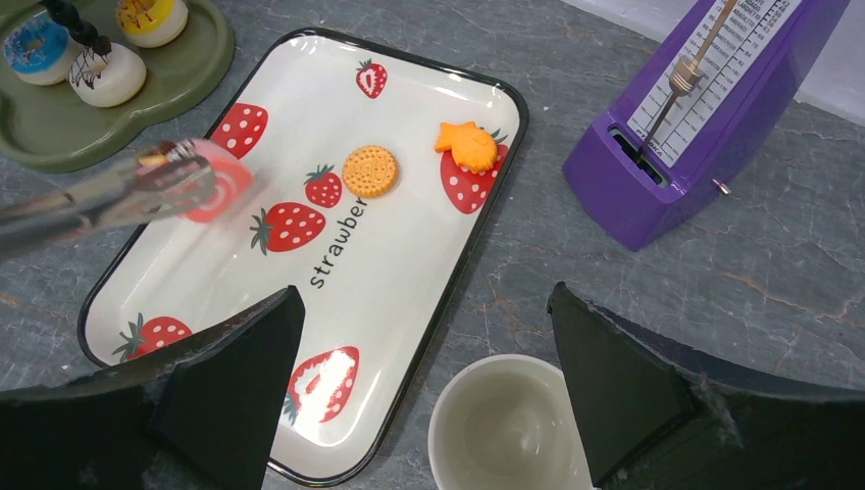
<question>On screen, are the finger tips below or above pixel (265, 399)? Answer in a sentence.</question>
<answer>In the photo, the finger tips are above pixel (265, 399).</answer>
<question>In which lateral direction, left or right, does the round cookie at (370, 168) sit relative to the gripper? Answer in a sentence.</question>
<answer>Relative to the end effector, the round cookie at (370, 168) falls on the left.</answer>
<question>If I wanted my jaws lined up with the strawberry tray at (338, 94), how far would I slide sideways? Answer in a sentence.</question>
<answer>The horizontal offset in the image from the tool tip to the strawberry tray at (338, 94) is 86 millimetres to the left.</answer>
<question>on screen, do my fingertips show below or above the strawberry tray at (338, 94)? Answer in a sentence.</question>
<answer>The fingertips appear below the strawberry tray at (338, 94) in the image.</answer>
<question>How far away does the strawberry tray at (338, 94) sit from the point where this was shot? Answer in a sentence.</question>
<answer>The strawberry tray at (338, 94) is at a depth of 419 millimetres.</answer>
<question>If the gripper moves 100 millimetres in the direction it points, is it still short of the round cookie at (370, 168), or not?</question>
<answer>Yes.</answer>
